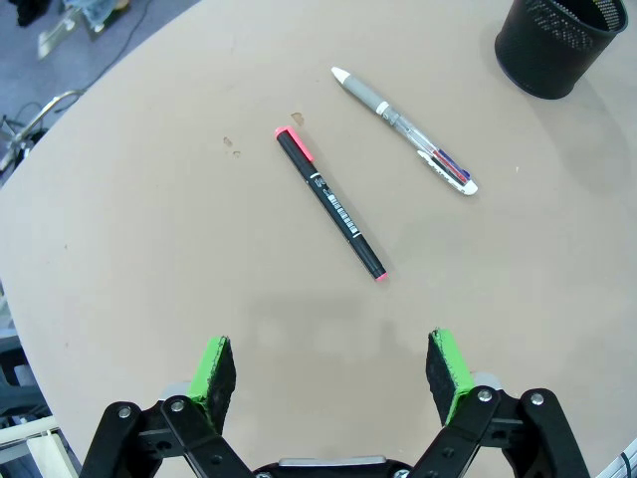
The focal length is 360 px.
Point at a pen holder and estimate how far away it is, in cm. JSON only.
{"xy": [549, 40], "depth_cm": 17.8}
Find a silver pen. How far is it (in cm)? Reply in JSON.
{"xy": [436, 158], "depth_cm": 24.0}
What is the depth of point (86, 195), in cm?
28.8
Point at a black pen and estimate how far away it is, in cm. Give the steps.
Position in the image: (286, 134)
Opposite edges: (280, 127), (383, 278)
Apparent size = √((383 - 280)² + (278 - 127)²) = 183 px
Real size ≈ 13.2 cm
Depth = focal length × real size / apparent size = 360 × 13.2 / 183 = 26.0 cm
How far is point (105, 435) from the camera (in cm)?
7.7
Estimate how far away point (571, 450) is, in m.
0.063
